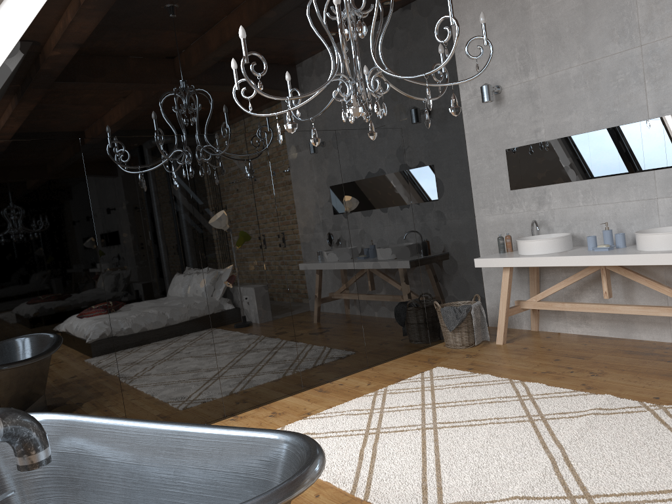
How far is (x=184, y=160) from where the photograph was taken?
3.98 metres

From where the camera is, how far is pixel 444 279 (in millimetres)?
5462

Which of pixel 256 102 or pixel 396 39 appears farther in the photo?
pixel 396 39

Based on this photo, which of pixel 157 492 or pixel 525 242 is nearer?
pixel 157 492

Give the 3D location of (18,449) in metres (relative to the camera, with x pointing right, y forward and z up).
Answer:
(-0.96, 1.75, -0.60)

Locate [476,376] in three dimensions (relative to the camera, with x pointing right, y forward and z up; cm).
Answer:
(102, 423, -90)

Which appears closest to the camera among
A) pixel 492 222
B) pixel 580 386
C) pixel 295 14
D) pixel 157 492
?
pixel 157 492

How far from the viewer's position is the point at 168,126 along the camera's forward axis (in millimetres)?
3923

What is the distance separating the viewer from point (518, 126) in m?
5.21

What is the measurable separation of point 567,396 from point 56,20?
3884 mm

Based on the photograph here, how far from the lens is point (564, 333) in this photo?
5.14 meters

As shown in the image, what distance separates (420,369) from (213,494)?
2.69 metres

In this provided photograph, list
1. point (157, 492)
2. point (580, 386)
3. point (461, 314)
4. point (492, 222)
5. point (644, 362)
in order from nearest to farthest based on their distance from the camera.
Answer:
point (157, 492) < point (580, 386) < point (644, 362) < point (461, 314) < point (492, 222)

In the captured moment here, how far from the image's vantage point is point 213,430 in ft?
7.51

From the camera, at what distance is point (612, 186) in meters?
4.61

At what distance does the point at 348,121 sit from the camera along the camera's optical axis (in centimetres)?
484

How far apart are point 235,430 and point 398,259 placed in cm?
310

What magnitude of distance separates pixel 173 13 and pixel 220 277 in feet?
6.03

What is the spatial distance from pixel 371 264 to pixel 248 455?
9.59 feet

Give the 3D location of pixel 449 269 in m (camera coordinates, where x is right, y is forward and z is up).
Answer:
(1.07, 5.50, -0.16)

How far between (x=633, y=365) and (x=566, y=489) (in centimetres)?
186

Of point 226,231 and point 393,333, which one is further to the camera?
point 393,333

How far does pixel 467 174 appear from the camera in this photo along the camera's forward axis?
5.70m
